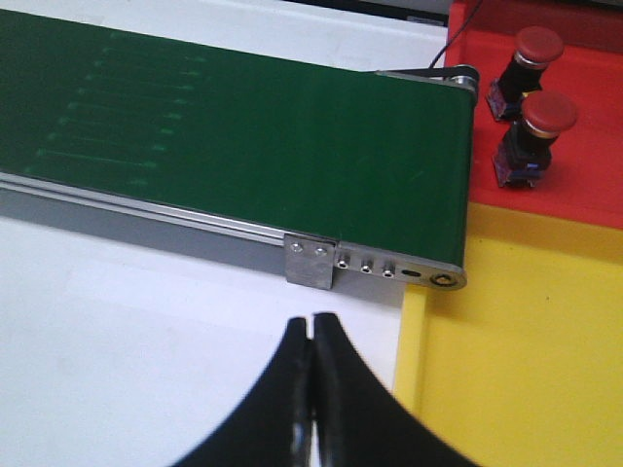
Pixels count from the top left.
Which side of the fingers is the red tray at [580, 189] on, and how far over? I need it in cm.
22.0cm to the right
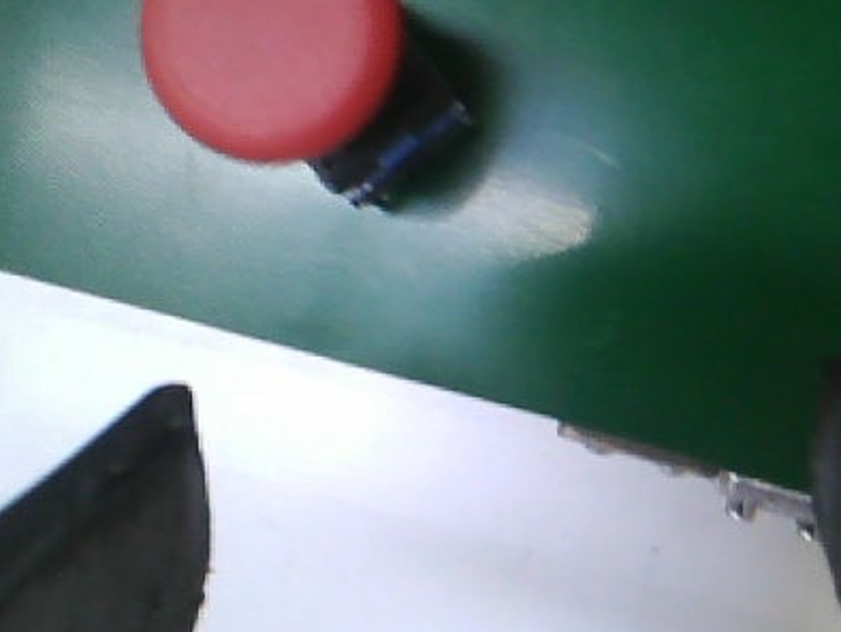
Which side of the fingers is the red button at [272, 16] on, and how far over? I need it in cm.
3.5cm to the left
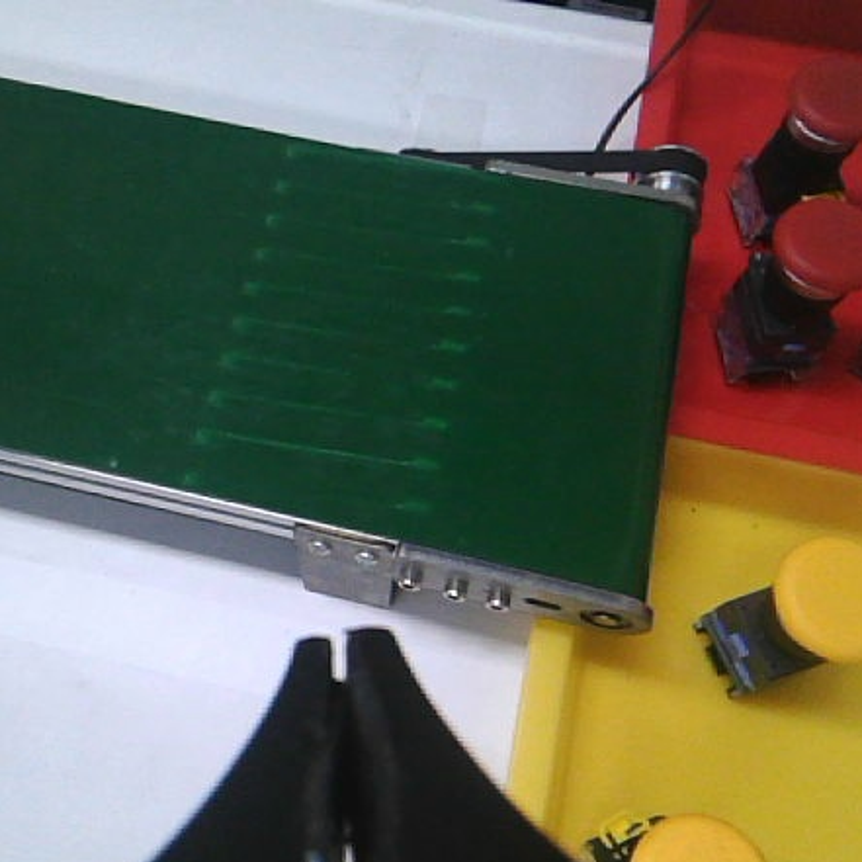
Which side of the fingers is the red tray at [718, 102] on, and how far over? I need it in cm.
17.5cm to the right
